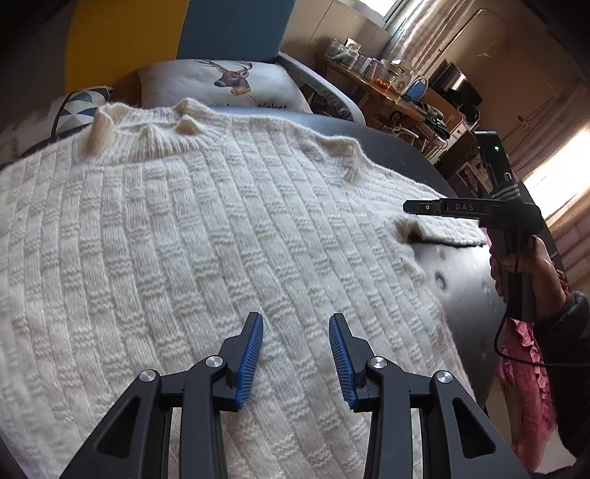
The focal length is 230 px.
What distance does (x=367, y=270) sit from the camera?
192 millimetres

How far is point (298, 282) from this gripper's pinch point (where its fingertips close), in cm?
3.3

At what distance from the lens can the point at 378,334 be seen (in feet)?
0.538

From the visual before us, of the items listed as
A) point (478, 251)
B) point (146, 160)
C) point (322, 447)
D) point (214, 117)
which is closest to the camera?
point (322, 447)

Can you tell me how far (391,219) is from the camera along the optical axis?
242mm

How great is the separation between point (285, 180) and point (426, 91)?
84.40 inches

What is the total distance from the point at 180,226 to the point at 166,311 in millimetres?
60

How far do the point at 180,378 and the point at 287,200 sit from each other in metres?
0.161

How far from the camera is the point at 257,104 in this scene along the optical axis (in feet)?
1.678

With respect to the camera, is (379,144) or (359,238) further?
(379,144)

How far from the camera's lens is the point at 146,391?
54 millimetres

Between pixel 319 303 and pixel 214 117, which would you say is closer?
pixel 319 303

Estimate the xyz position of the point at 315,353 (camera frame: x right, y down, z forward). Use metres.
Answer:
(0.014, 0.063, 0.138)

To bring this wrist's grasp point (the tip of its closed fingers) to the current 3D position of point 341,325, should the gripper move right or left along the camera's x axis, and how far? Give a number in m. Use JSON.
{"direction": "right", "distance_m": 0.023}

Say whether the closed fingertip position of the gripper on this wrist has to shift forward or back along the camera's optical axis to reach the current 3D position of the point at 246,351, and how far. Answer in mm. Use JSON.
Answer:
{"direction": "back", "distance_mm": 45}

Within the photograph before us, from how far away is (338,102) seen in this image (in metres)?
0.517

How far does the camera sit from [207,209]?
0.515 feet

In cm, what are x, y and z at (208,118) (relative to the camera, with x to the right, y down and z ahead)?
(-9.3, -15.0, 19.8)

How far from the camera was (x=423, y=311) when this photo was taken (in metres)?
0.198

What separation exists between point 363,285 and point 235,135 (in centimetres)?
19.6

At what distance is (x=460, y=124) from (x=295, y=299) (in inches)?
85.99

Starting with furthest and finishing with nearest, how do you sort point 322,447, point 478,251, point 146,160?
point 478,251 → point 146,160 → point 322,447

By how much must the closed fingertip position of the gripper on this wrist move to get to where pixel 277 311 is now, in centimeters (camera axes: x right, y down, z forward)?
(-1.1, 0.0, 1.2)

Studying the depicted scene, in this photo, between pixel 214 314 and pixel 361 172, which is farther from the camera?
pixel 361 172

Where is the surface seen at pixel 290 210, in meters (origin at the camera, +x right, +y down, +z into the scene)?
(-0.003, -0.040, 0.189)

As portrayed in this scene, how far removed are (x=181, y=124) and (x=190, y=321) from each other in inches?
7.30

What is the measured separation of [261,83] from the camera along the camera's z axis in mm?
503
